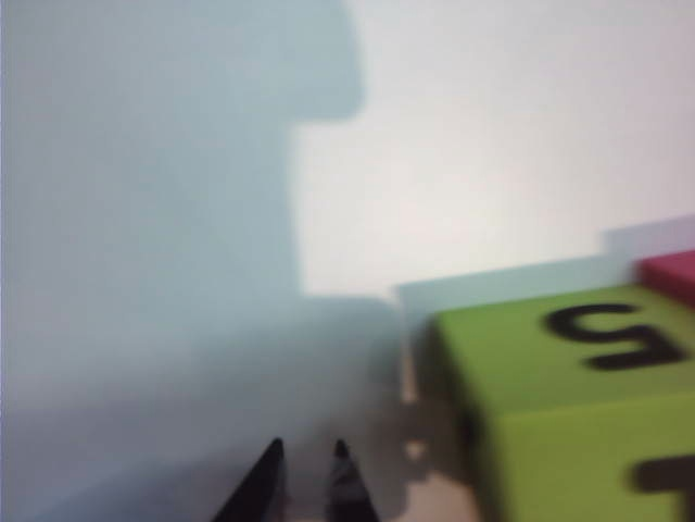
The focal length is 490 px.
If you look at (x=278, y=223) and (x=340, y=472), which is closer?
(x=340, y=472)

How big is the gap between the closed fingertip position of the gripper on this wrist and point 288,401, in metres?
0.035

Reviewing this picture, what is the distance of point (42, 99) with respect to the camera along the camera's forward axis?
0.112 metres

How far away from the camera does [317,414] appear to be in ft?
0.425

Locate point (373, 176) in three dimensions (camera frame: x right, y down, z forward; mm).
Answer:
(4, -20, 115)

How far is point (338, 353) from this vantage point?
0.412 feet

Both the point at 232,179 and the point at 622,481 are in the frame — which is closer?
the point at 622,481

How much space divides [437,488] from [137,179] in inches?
4.33

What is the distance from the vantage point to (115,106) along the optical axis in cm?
11.2

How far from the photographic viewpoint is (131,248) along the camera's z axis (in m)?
0.120

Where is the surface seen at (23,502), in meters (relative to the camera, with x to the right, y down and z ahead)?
(-0.094, 0.068, 0.138)

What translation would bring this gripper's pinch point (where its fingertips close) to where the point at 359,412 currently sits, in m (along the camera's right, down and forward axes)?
(0.010, 0.001, 0.034)

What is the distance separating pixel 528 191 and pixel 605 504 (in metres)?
0.067

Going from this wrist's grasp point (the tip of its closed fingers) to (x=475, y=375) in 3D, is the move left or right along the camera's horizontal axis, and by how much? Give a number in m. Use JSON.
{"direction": "right", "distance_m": 0.030}

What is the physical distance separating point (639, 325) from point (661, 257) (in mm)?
33

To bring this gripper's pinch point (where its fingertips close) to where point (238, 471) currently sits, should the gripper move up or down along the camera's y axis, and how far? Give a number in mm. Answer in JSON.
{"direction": "down", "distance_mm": 19}

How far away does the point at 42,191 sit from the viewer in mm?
117

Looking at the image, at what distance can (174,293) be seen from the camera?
0.123 m

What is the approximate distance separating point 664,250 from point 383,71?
79mm

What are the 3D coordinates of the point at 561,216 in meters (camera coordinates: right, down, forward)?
(0.048, -0.011, 0.117)

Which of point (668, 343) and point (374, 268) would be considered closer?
point (668, 343)

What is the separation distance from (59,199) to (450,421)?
0.111 meters

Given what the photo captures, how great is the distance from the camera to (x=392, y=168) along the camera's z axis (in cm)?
11.5

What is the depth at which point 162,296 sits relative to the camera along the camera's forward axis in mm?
123

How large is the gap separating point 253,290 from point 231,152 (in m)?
0.034
